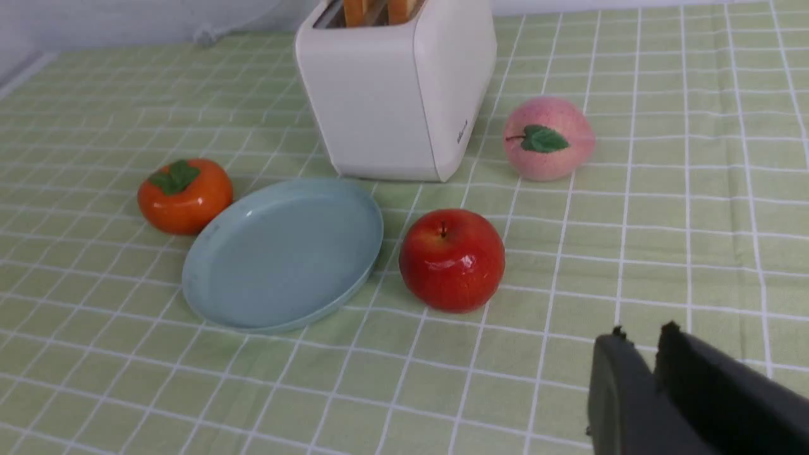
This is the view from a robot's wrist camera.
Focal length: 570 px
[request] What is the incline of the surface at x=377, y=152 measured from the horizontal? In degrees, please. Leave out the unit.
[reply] 90
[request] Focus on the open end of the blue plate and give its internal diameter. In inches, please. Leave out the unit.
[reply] 6.9
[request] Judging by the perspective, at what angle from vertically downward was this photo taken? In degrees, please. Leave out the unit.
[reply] 47
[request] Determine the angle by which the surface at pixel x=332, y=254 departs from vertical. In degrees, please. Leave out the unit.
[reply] 87
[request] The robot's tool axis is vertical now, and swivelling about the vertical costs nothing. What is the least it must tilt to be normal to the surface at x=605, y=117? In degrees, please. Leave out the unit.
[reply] 0
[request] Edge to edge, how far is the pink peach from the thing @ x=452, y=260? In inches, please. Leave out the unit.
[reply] 4.0
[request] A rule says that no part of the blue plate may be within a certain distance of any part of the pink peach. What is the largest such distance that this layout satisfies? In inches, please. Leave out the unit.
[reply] 4.9
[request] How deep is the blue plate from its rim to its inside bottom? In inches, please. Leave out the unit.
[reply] 0.6
